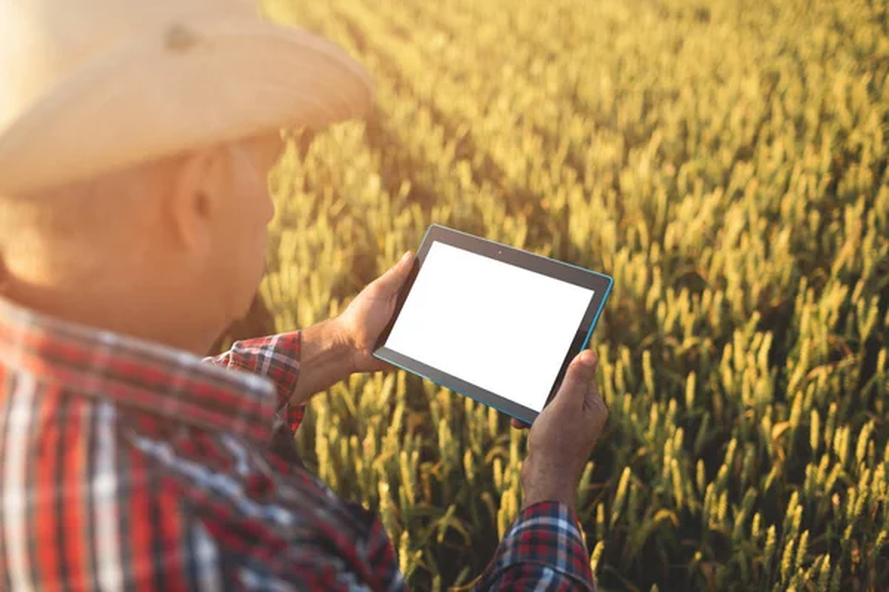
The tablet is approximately 0.22 m in width.
